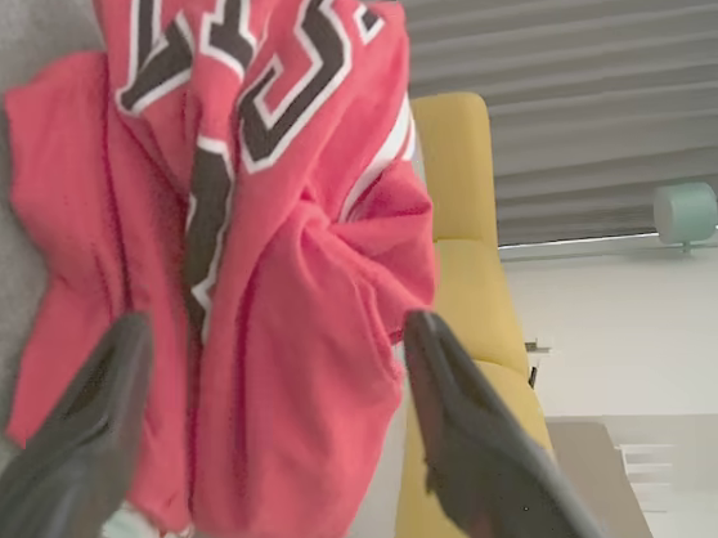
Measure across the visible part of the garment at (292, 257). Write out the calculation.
Actual size ≈ 11.2 cm
Opposite edges: (44, 257), (434, 257)
Size in the image = 434 − 44 = 390 px
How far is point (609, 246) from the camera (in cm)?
290.0
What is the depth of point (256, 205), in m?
0.14
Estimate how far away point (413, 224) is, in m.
0.19
